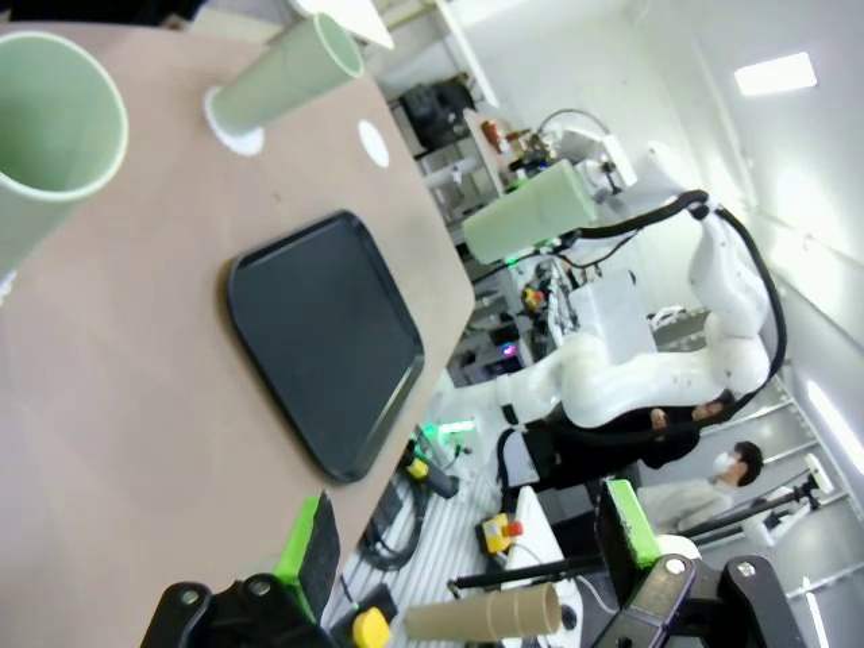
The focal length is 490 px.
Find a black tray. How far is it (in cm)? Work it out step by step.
Position in the image: (326, 327)
Edges: (281, 239), (383, 442)
Size in the image = √((383 − 281)² + (442 − 239)²) = 227 px
Real size ≈ 26.3 cm
Distance = focal length × real size ÷ size in the image = 490 × 26.3 ÷ 227 = 56.8 cm
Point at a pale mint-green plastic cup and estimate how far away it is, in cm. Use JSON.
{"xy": [313, 57], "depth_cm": 42.1}
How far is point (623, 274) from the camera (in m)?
2.482
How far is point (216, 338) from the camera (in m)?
0.404
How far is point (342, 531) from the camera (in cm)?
46.3
